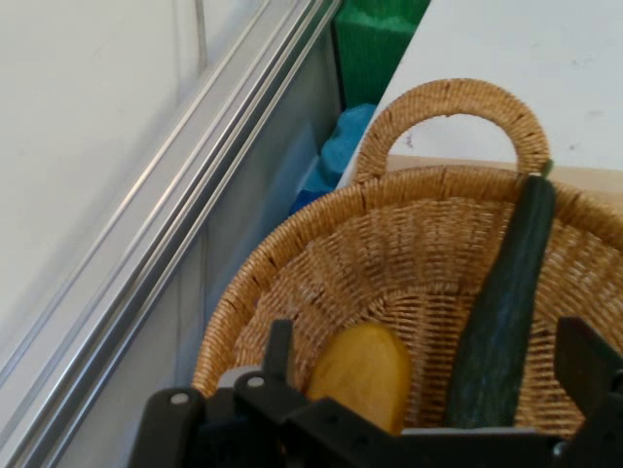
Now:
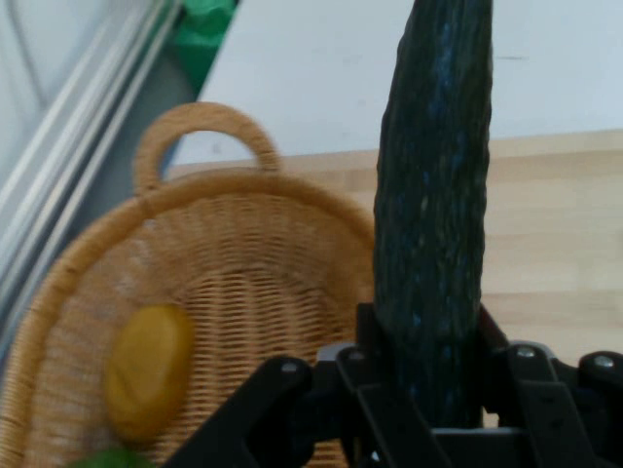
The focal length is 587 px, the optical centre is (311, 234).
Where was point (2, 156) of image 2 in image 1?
[155, 114]
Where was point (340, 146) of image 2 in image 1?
[566, 160]
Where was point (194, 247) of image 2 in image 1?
[399, 254]
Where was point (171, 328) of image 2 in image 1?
[393, 354]
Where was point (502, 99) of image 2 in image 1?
out of view
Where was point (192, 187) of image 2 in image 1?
[423, 183]
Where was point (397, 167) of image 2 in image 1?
moved
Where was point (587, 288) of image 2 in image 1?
out of view
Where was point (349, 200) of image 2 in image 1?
out of view
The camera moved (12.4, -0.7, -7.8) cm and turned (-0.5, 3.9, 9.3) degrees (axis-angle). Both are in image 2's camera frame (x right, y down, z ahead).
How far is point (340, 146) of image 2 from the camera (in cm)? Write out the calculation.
Match in image 1: (566, 160)
Lens distortion: small
Without the rotation = (566, 160) rotated by (0.5, -3.9, -9.3) degrees = (505, 121)
Disparity in x = 505 - 340 = 165 px
Pixels from centre = 505 - 311 = 194 px
Depth = (focal length × move right - pixels from centre × move ahead) / disparity = (587 × 12.4 - 194 × (-7.8)) / 165 = (7278.8 - (-1513.2)) / 165 = 8792 / 165 = 53.3 cm
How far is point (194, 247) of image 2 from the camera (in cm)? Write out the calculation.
Match in image 1: (399, 254)
Lens distortion: small
Without the rotation = (399, 254) rotated by (0.5, -3.9, -9.3) degrees = (360, 238)
Disparity in x = 360 - 194 = 166 px
Pixels from centre = 360 - 311 = 49 px
Depth = (focal length × move right - pixels from centre × move ahead) / disparity = (587 × 12.4 - 49 × (-7.8)) / 166 = (7278.8 - (-382.2)) / 166 = 7661 / 166 = 46.2 cm
